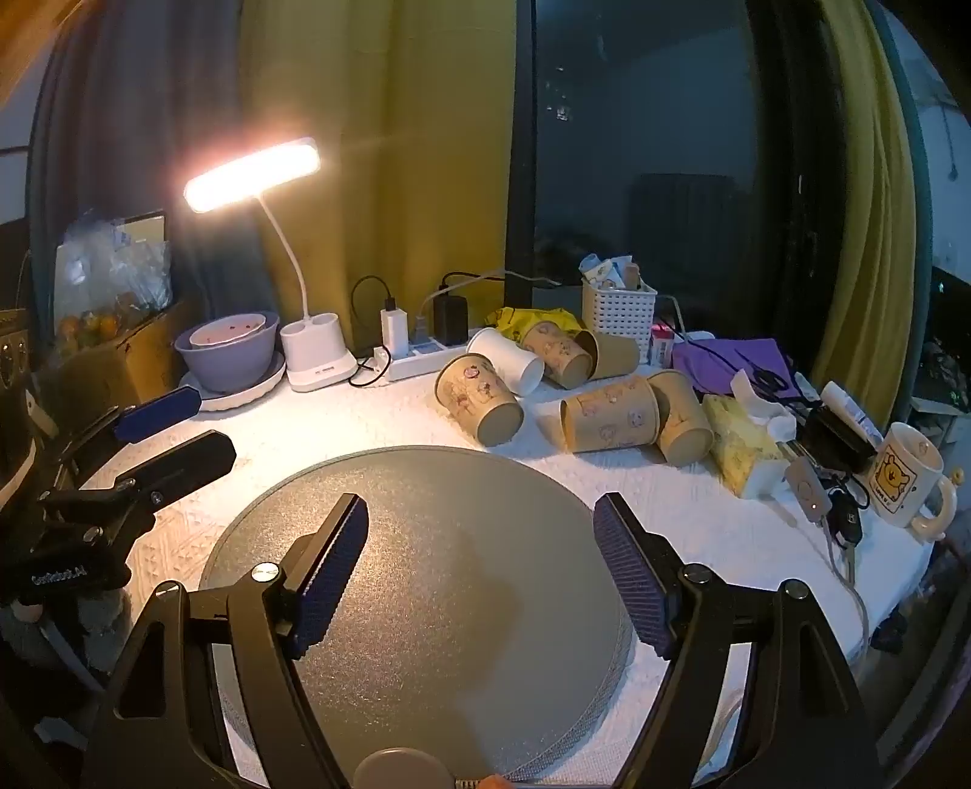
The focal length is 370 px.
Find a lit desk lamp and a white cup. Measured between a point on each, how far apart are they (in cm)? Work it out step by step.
Lit desk lamp: at (251, 173), depth: about 28.3 cm
White cup: at (507, 358), depth: about 44.6 cm
Gap across the image: about 32.9 cm
Depth gap = 44.6 - 28.3 = 16.3 cm
Straight-line distance = sqrt(gap across the image^2 + depth gap^2) = sqrt(32.9^2 + 16.3^2) = 36.7 cm
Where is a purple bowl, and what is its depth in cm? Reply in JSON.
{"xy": [227, 355], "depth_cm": 39.6}
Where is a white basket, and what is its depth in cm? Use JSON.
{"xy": [619, 313], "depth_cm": 50.9}
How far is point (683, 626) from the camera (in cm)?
6.0
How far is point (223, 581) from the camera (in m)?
0.21
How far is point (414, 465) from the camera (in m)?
0.35
